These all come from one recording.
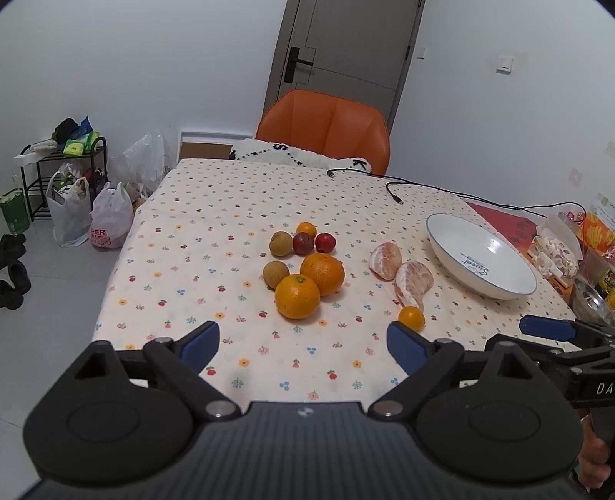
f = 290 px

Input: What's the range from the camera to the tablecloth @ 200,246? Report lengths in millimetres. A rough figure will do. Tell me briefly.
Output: The depth is 302 millimetres.
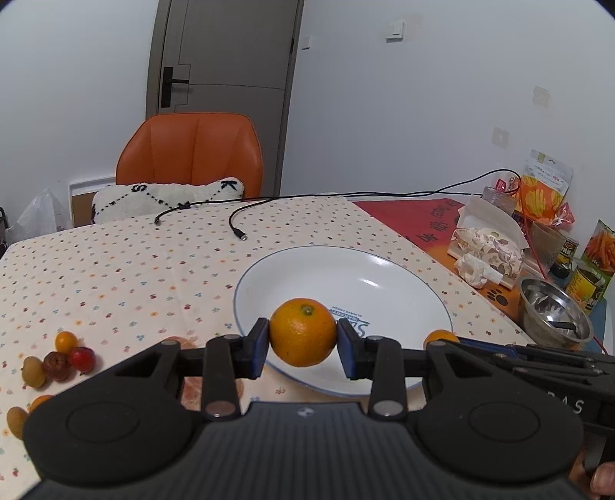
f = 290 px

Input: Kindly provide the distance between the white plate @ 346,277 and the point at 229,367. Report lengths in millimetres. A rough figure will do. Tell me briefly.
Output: Close to 263 millimetres.
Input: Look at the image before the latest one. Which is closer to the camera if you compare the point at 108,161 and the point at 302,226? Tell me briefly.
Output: the point at 302,226
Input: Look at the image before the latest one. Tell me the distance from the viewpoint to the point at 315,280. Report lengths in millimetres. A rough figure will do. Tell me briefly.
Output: Around 260 millimetres.
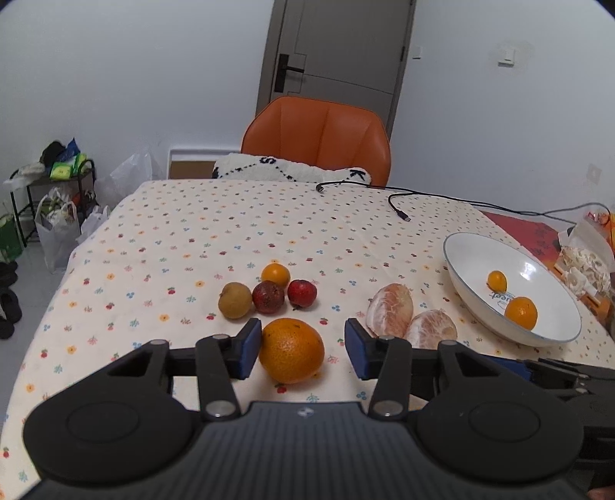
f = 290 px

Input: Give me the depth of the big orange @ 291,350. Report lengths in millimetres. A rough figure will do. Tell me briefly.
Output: Close to 157 millimetres.
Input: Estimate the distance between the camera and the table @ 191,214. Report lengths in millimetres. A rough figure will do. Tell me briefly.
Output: The table @ 191,214 sits about 350 millimetres away.
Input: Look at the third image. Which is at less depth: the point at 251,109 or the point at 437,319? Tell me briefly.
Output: The point at 437,319, by the look of it.
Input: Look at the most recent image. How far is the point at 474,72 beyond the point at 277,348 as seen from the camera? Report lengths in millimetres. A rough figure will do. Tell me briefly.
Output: About 821 millimetres further away.
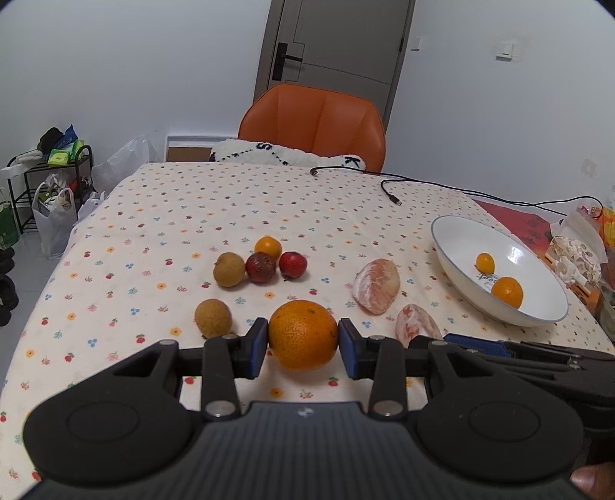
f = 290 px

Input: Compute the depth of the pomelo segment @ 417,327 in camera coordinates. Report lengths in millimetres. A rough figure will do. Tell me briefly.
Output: The pomelo segment @ 417,327 sits about 189 millimetres away.
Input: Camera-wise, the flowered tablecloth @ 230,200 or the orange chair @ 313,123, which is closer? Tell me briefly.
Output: The flowered tablecloth is nearer the lens.
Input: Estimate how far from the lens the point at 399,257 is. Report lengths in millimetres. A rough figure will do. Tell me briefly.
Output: Close to 312 millimetres.
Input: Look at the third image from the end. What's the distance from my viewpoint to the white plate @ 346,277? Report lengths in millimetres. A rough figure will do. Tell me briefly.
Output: About 335 millimetres.
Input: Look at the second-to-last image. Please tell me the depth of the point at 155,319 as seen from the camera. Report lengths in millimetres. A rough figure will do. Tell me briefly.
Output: That's 195 millimetres.
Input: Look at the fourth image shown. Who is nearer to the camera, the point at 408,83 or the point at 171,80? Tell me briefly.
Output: It looks like the point at 171,80 is nearer.
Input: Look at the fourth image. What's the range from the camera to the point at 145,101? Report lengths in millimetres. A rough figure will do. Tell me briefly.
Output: The depth is 1277 millimetres.
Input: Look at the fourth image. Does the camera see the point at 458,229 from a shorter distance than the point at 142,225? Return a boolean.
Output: false
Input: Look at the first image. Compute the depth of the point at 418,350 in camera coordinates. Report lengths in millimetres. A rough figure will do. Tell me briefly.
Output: Looks like 108 millimetres.
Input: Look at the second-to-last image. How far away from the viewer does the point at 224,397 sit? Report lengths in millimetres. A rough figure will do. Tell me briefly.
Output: About 65 millimetres.
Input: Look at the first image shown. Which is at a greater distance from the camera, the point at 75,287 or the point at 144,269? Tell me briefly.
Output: I'd go with the point at 75,287.
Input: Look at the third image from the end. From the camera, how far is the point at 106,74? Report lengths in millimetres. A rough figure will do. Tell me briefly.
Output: Somewhere near 1013 millimetres.
